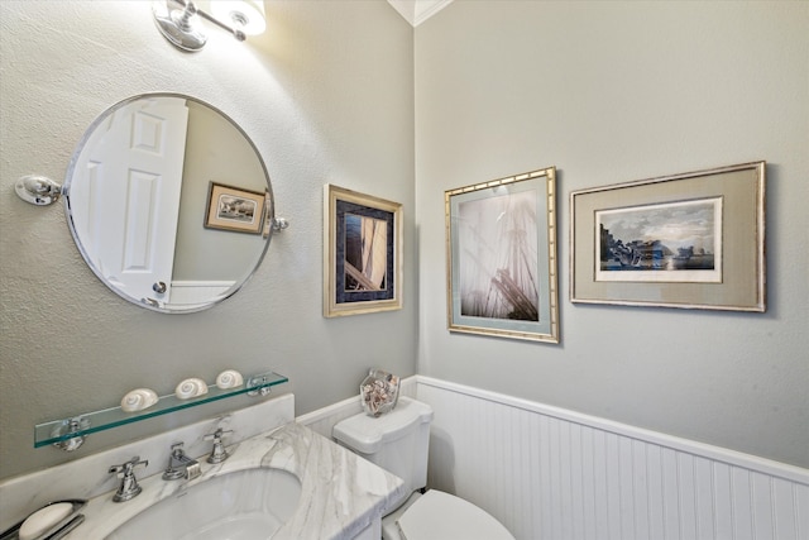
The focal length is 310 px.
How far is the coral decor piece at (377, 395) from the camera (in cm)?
131.9
